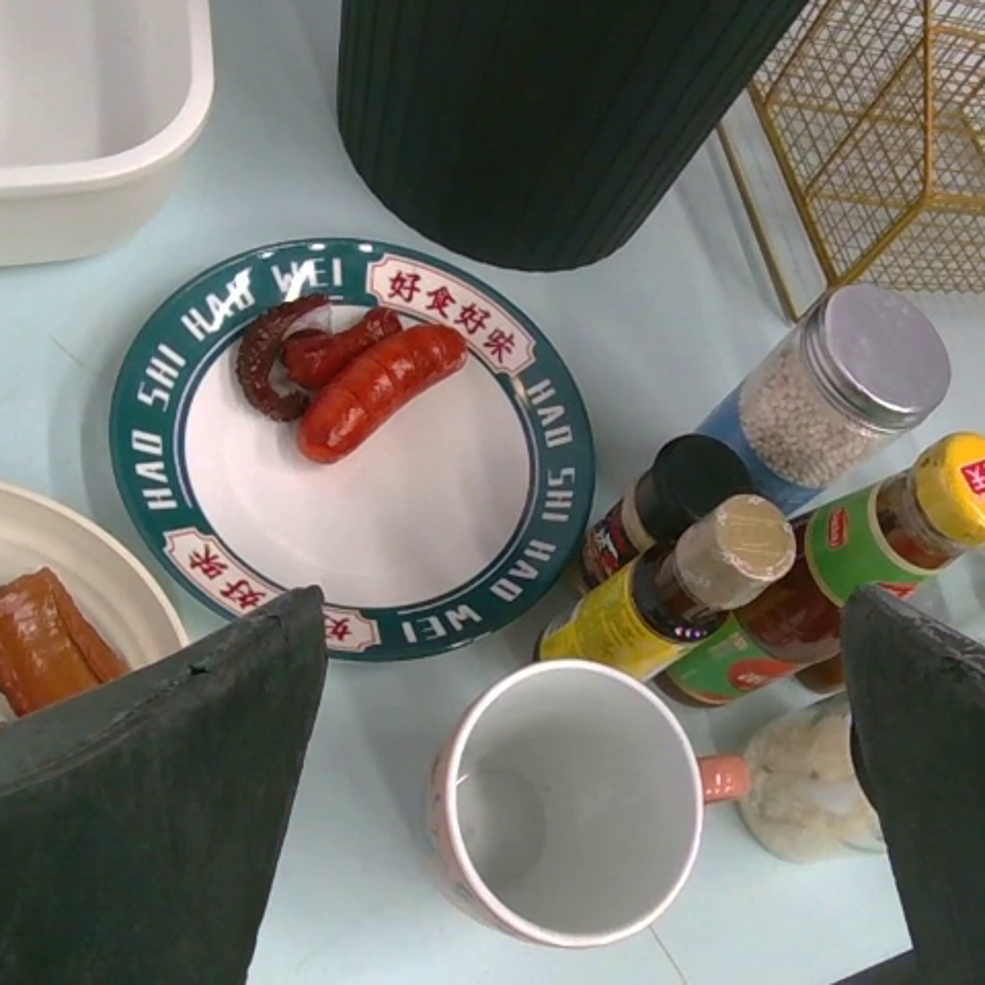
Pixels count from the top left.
[request] Coming at the yellow-capped sauce bottle near [965, 489] from the same side as the pink mug near [567, 803]: is that the left or right in the camera image?
[reply] Left.
[request] Does moving the yellow-capped sauce bottle near [965, 489] to the image centre require increasing its x-coordinate?
[reply] No.
